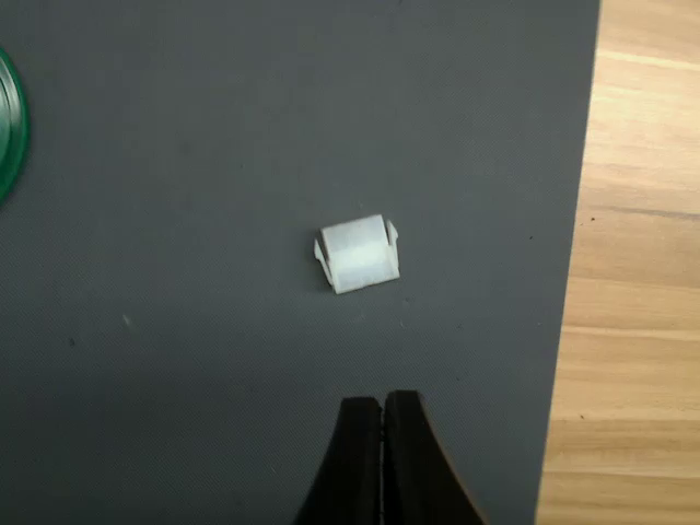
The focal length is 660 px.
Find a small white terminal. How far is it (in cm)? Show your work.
Location: (360, 255)
Edge pixels: (321, 263), (396, 244)
Apparent size = sqrt((396 - 321)^2 + (263 - 244)^2) = 77 px
Real size: about 2.9 cm
Depth = focal length * real size / apparent size = 660 * 2.9 / 77 = 24.9 cm
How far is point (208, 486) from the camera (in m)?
0.251
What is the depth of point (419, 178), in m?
0.254
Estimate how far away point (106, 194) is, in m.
0.236
